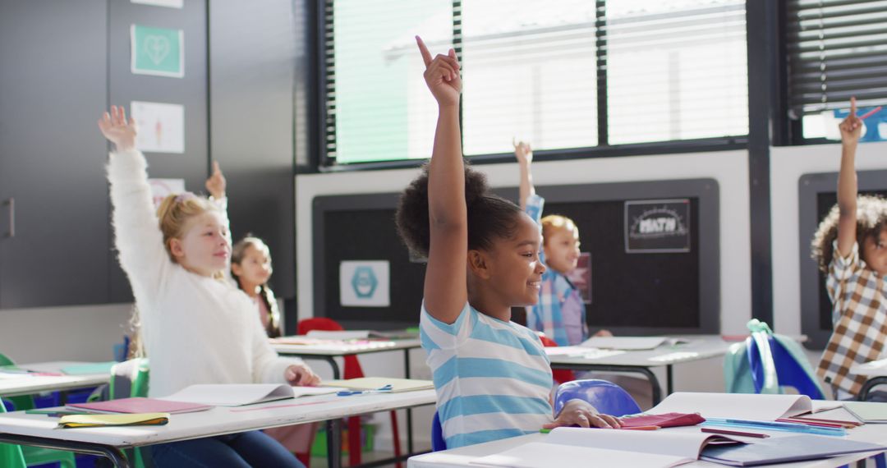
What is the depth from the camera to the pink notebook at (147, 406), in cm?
208.0
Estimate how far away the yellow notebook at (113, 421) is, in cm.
187.3
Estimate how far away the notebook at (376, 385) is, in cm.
250.8
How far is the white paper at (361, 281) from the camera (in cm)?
518.0
